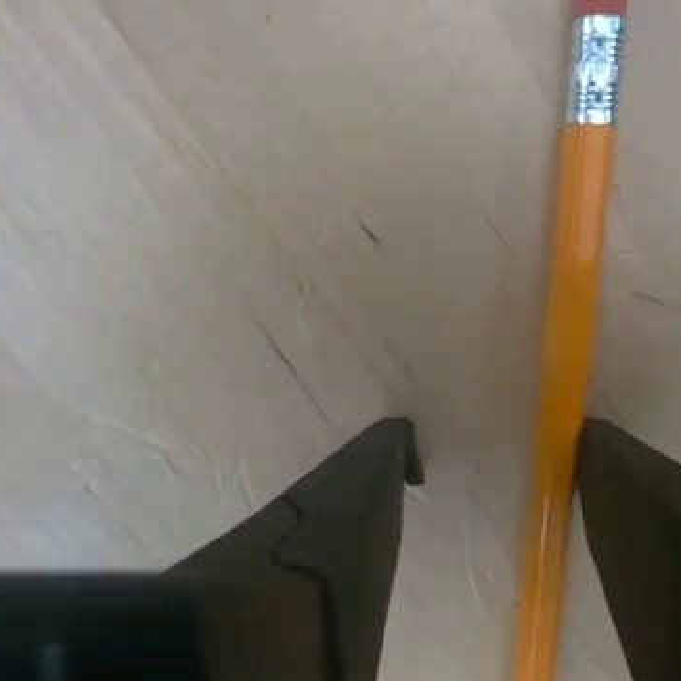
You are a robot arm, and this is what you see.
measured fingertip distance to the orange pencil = 3 cm
